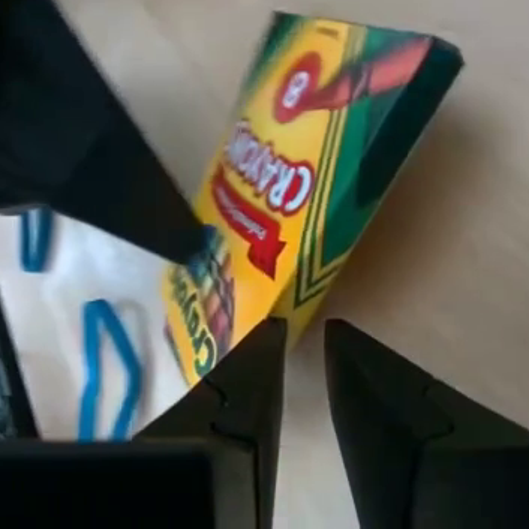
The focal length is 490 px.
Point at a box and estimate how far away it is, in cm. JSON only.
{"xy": [348, 81], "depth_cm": 11.2}
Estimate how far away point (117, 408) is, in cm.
19.9
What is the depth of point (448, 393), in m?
0.070
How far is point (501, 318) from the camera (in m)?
0.105
